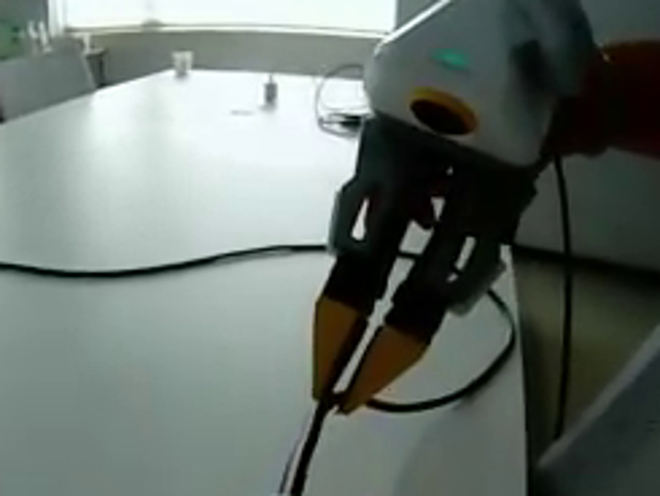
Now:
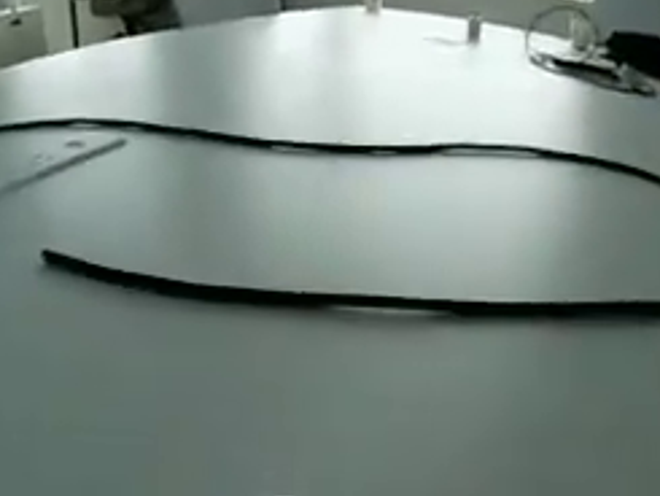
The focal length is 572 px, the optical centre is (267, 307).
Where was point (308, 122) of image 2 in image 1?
[110, 242]
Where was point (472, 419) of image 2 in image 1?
[210, 475]
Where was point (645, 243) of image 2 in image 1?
hidden
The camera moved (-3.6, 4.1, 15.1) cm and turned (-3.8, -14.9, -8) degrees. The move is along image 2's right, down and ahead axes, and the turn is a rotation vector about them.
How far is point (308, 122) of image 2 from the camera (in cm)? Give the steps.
In image 1: (110, 242)
Lens distortion: too large to triangulate
Estimated depth ≈ 52.5 cm
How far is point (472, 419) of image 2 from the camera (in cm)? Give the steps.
In image 1: (210, 475)
Lens distortion: too large to triangulate
Estimated depth ≈ 20.8 cm
